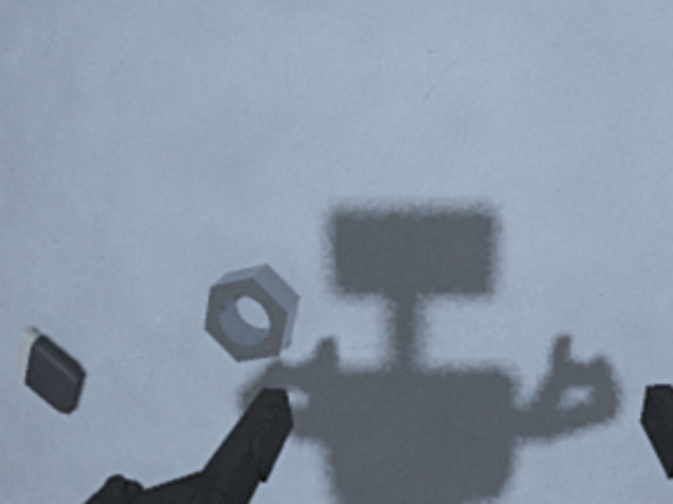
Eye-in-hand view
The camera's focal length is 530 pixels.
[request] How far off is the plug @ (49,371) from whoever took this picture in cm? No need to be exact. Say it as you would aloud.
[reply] twenty-four centimetres
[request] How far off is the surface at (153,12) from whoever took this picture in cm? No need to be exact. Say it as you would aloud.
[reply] nineteen centimetres
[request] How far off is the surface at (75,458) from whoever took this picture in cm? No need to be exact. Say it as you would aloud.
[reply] twenty-seven centimetres
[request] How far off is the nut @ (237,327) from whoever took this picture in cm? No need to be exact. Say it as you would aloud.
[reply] twenty-one centimetres
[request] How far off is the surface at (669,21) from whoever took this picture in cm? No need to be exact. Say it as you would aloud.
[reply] fifteen centimetres
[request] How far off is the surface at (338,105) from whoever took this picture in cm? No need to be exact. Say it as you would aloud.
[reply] nineteen centimetres
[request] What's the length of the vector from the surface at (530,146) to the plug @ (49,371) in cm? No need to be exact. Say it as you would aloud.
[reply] twenty-four centimetres
